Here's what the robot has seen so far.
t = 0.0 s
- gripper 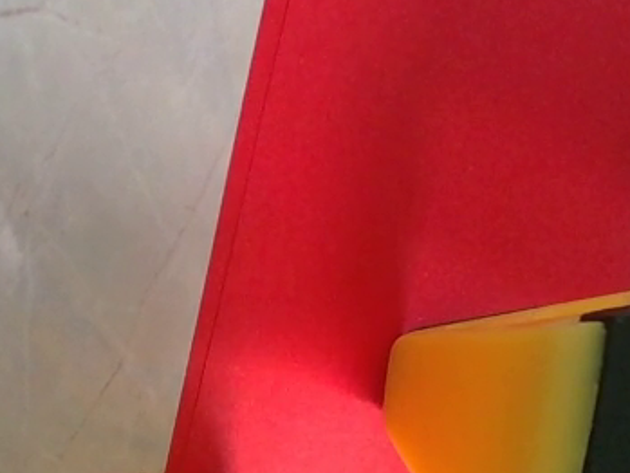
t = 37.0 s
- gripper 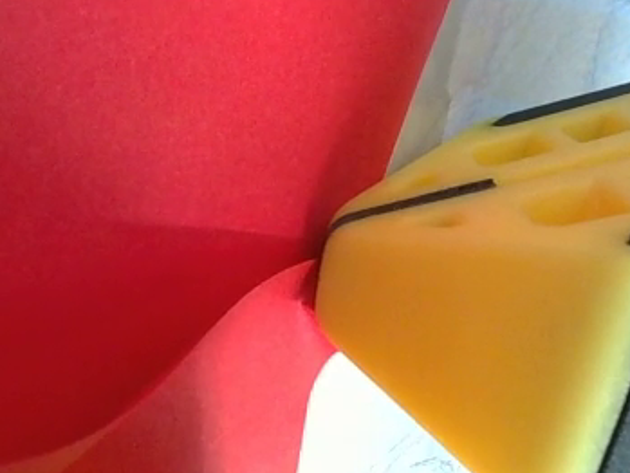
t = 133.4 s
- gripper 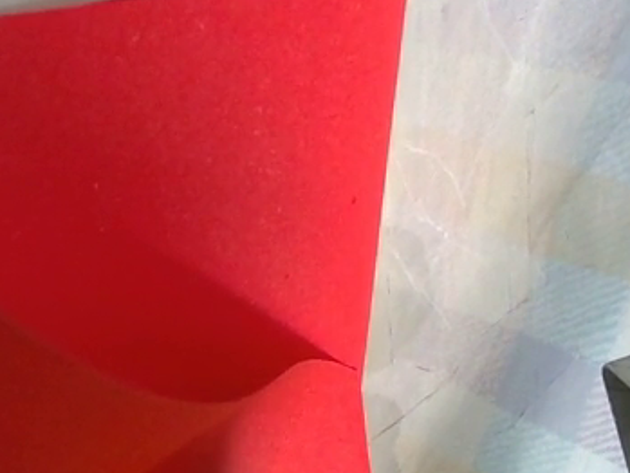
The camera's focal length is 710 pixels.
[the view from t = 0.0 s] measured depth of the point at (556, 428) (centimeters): 7.4
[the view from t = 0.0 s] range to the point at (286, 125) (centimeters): 8.0
